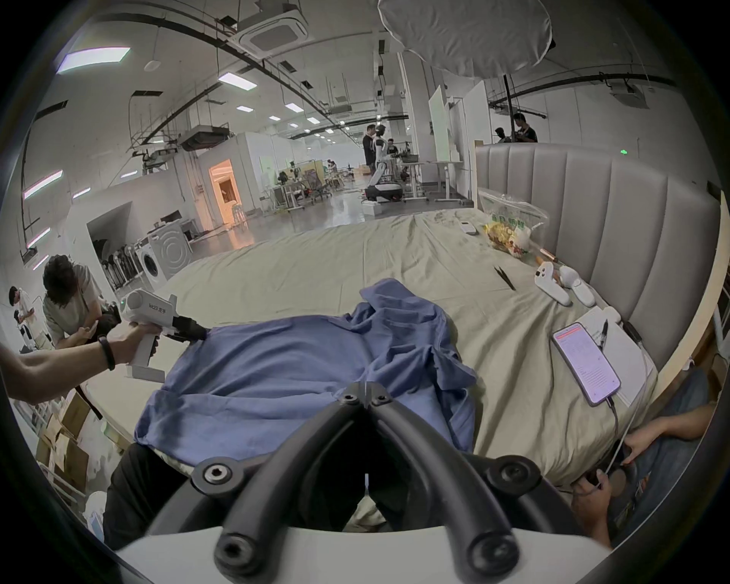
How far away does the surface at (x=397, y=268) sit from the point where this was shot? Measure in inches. 23.4
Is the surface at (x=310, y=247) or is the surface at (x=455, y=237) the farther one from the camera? surface at (x=310, y=247)
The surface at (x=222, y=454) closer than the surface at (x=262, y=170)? Yes
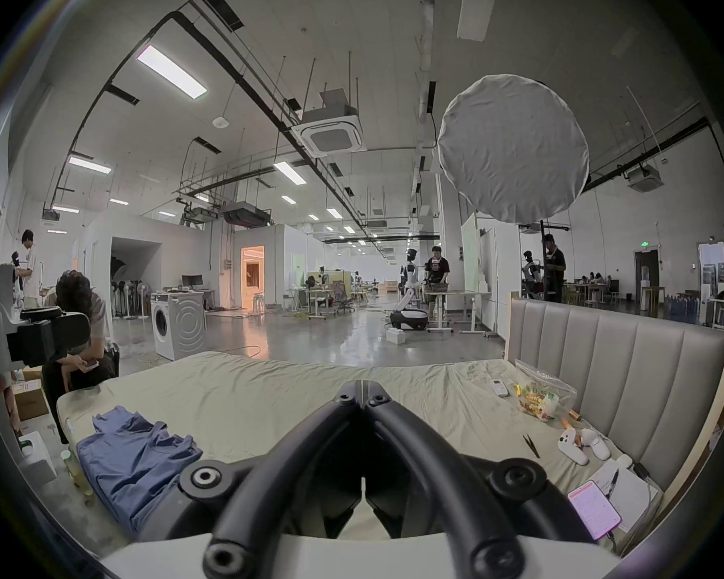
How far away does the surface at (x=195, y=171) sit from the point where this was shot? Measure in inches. 235.4
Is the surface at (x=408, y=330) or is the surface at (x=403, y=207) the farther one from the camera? surface at (x=403, y=207)
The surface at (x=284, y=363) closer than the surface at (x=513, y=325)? No
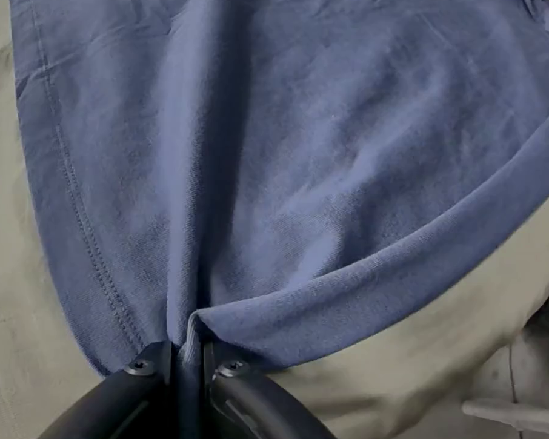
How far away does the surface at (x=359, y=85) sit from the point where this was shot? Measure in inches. 6.6
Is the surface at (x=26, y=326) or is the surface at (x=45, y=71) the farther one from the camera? surface at (x=45, y=71)
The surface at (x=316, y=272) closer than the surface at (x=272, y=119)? Yes
